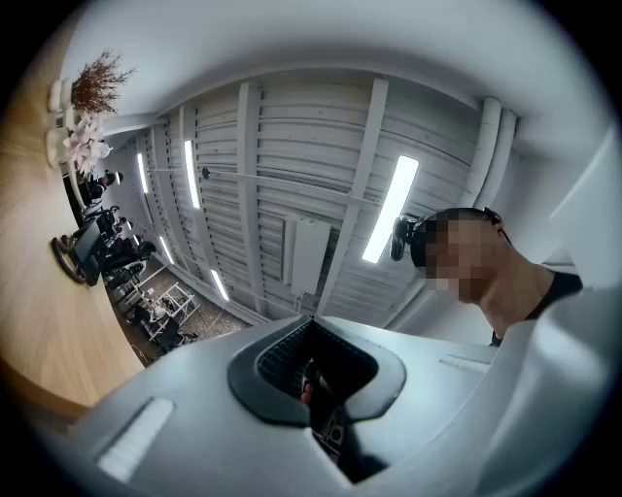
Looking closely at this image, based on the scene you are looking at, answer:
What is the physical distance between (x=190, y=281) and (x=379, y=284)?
20.543ft

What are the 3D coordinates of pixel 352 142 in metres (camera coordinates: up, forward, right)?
(1.327, 1.592, 0.529)

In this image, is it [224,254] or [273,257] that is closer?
[273,257]

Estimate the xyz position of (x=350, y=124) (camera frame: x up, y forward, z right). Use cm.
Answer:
(152.4, 148.4, 49.6)

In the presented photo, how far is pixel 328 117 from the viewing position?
151.6cm

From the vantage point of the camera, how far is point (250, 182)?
216.3 centimetres

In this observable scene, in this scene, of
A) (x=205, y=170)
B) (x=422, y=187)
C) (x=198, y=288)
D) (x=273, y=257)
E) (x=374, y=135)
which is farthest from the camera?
(x=198, y=288)

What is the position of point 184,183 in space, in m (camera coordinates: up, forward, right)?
(1.630, 2.934, -3.279)

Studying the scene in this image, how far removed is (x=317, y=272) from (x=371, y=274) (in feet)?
3.198

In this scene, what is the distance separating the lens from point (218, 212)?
2973 mm

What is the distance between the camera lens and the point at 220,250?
12.091 feet

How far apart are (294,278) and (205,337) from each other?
3.521 meters

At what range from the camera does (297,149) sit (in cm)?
184.4

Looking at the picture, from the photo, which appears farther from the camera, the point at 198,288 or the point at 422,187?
the point at 198,288

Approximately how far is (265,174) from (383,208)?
6.101 feet

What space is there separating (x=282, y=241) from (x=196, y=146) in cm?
286.7

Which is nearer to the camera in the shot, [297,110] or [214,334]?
[297,110]

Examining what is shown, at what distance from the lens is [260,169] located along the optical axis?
2.161 m

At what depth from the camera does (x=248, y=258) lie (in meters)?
2.909

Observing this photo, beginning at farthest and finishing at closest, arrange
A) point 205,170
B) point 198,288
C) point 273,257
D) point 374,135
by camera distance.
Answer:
point 198,288, point 273,257, point 205,170, point 374,135

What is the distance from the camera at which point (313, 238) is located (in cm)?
211.0

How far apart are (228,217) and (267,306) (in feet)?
9.082

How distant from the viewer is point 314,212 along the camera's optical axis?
88.43 inches
